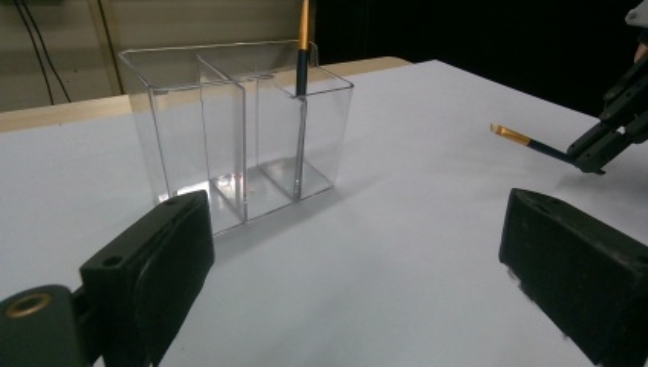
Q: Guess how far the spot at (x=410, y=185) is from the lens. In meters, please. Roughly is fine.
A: approximately 0.29 meters
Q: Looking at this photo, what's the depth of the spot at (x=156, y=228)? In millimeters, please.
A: approximately 72 millimeters
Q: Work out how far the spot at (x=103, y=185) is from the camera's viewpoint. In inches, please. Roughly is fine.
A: approximately 10 inches
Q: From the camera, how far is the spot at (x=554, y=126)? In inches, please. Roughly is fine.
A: approximately 17 inches
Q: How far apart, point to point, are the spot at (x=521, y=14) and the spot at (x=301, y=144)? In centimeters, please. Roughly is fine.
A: approximately 117 centimeters
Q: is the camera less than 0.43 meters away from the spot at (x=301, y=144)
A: yes
